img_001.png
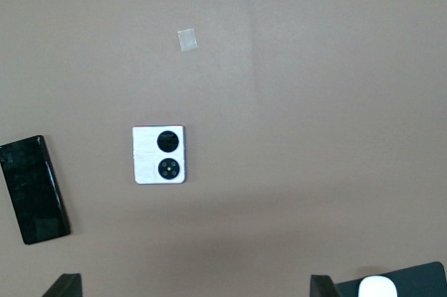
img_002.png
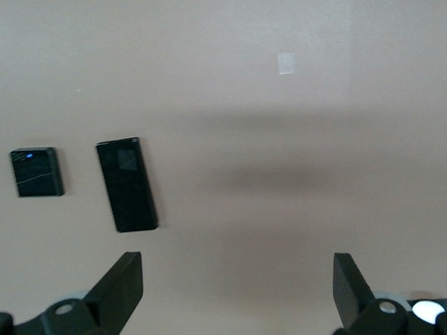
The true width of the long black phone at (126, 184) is 3 in.
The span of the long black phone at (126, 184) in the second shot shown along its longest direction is 6 in.
